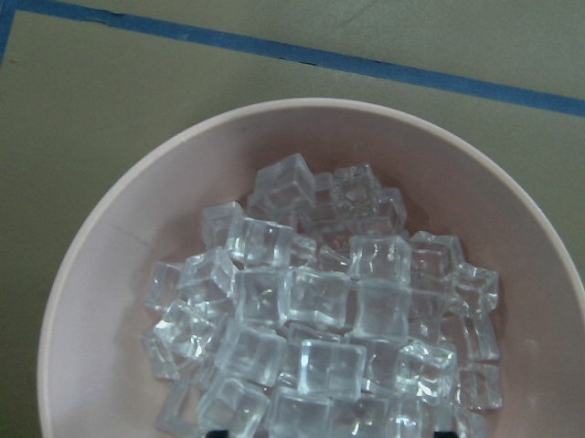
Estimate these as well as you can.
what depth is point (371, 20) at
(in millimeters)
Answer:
Around 258 mm.
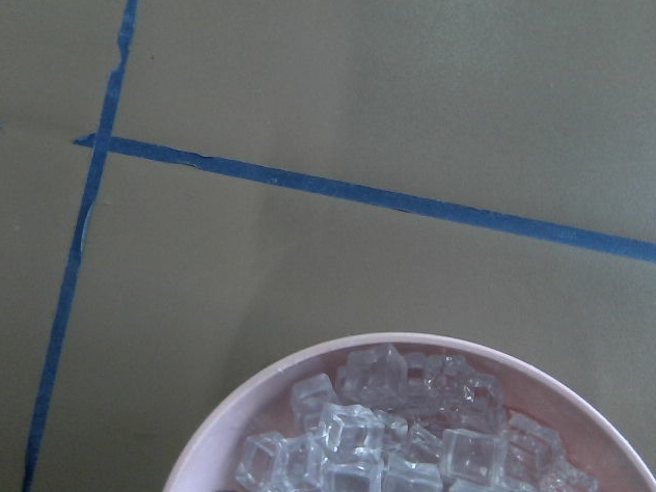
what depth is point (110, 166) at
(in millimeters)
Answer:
Around 303 mm.
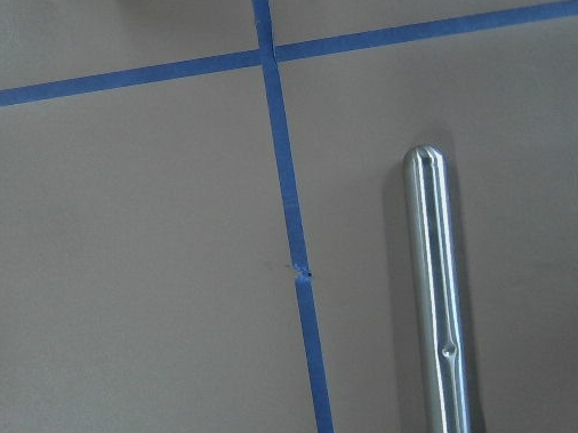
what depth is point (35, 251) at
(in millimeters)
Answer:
Around 328 mm.
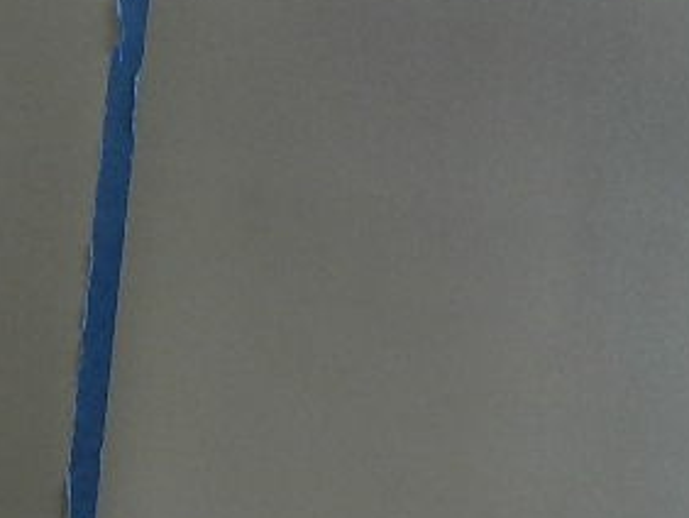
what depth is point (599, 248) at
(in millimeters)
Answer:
Around 352 mm.
